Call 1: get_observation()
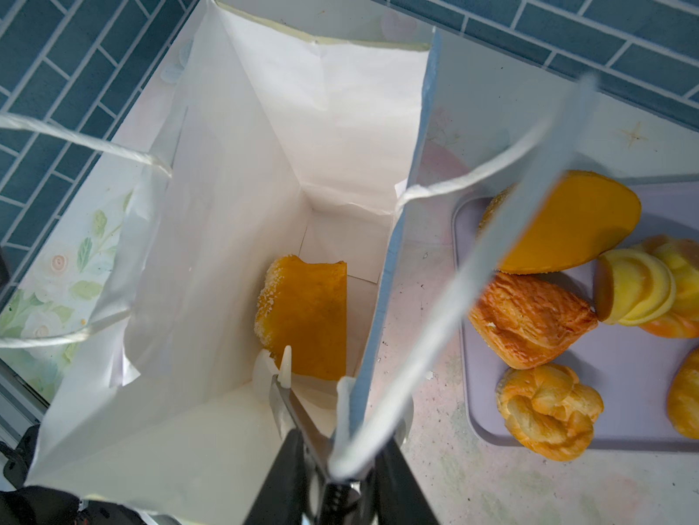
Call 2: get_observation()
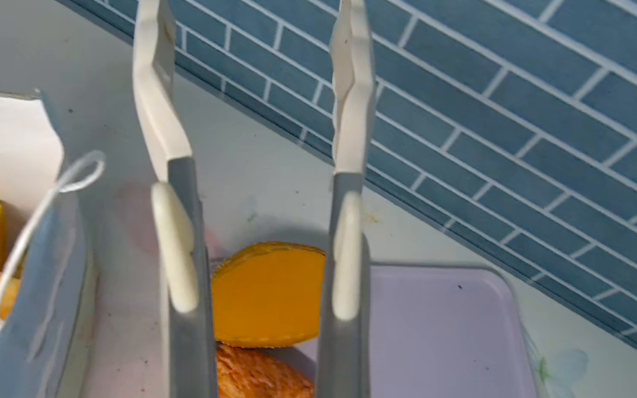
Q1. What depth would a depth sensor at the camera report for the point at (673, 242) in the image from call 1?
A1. The depth is 0.321 meters.

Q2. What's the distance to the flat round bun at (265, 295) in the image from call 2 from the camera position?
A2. Looks like 0.473 meters.

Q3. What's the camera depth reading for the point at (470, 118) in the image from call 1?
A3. Around 0.406 meters.

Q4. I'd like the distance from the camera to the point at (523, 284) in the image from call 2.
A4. It's 0.638 meters away.

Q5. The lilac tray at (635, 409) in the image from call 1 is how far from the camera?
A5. Roughly 0.330 meters.

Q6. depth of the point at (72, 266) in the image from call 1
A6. It's about 0.430 meters away.

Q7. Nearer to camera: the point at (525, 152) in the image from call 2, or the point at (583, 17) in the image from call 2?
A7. Should be the point at (583, 17) in the image from call 2.

